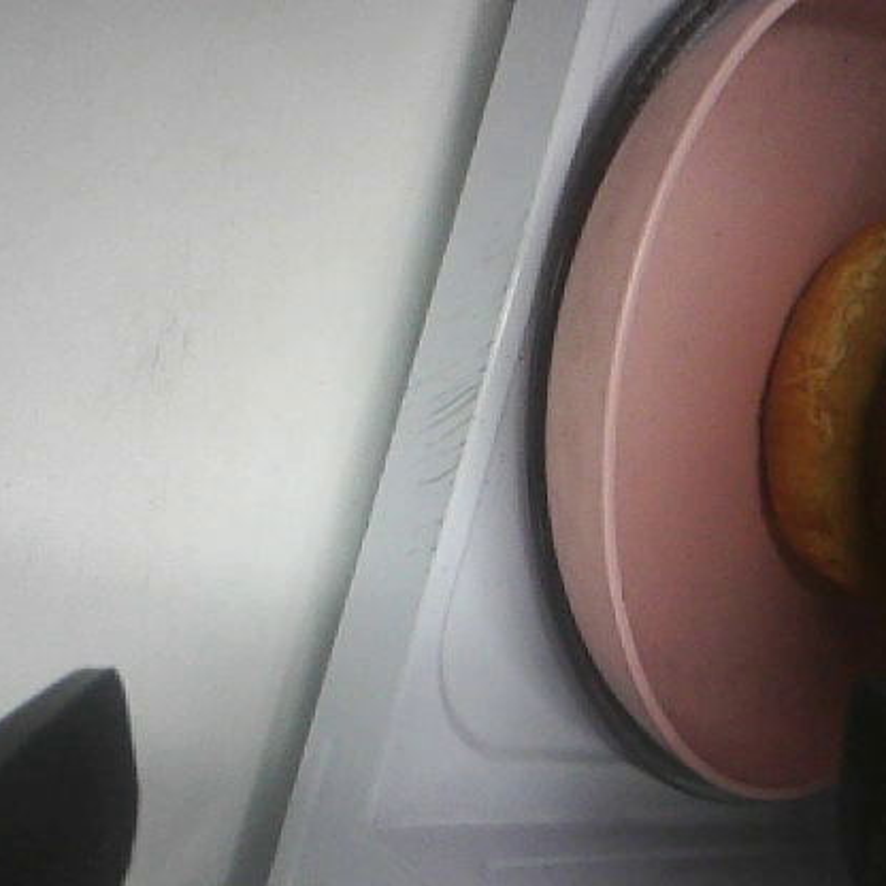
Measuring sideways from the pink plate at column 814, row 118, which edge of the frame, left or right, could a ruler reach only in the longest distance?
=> left
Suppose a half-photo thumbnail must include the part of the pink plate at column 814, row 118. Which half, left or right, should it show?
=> right
